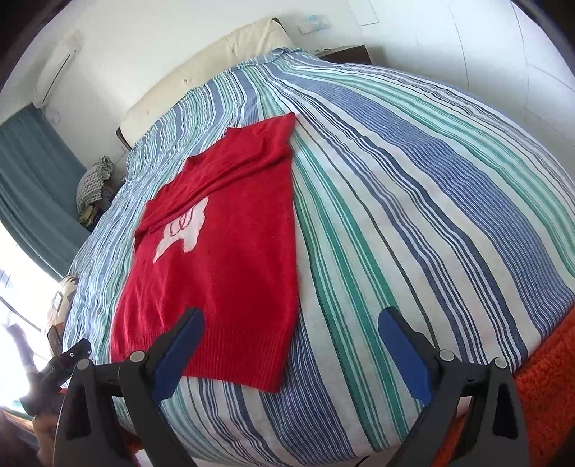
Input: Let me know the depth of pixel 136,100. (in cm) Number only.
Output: 126.8
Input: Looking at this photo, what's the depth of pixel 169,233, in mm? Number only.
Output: 328
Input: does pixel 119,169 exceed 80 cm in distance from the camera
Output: yes
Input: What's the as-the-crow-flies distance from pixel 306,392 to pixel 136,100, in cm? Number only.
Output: 224.0
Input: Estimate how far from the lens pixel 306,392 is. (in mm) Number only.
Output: 125
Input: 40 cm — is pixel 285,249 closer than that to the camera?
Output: yes
